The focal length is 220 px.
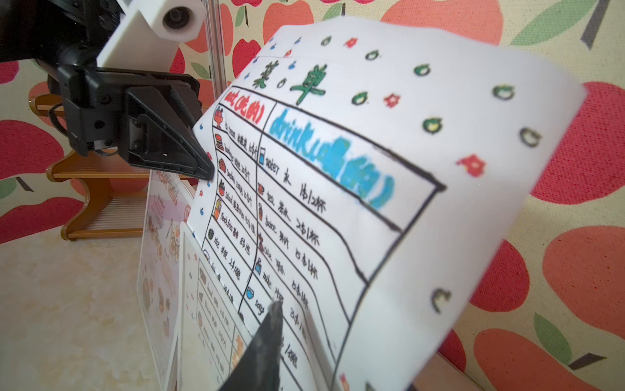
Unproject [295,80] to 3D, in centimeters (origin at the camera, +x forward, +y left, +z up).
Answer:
(11.8, 1.0, 5.4)

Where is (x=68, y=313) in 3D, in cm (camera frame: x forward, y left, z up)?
(42.6, 47.8, -22.6)

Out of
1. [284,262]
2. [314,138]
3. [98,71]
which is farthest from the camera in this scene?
[98,71]

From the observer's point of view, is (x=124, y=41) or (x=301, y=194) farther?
(x=124, y=41)

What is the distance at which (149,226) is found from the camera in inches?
15.85

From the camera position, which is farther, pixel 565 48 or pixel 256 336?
pixel 565 48

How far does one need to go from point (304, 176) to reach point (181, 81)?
17.9 centimetres

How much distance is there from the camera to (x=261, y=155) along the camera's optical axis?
123 millimetres

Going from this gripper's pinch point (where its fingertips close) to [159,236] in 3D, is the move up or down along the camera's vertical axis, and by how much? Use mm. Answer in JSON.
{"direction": "down", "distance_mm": 23}

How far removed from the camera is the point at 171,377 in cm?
32.7

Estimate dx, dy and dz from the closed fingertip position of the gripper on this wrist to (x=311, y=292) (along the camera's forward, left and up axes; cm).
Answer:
(0.8, 0.2, 0.5)

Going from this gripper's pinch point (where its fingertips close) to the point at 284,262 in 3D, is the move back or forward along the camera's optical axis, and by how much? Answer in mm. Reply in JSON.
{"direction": "forward", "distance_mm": 23}

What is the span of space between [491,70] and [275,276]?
124 mm

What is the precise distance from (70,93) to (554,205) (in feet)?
1.73

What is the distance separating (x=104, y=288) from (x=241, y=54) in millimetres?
656

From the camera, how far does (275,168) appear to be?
11.3cm

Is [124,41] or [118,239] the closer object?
[124,41]

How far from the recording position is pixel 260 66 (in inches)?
6.01

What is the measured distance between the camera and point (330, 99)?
94 millimetres

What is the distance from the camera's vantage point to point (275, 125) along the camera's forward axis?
0.377 ft

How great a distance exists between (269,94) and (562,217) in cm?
39.9

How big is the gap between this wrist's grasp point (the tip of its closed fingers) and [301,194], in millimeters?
49

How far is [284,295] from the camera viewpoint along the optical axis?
12.1cm

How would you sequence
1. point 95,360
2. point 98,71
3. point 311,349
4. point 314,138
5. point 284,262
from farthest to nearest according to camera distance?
point 95,360 > point 98,71 > point 284,262 > point 314,138 > point 311,349

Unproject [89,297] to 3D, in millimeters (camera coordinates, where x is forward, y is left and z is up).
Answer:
(454, 468, -211)

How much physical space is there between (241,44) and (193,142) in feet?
2.03

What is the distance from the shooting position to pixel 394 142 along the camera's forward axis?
0.07 m
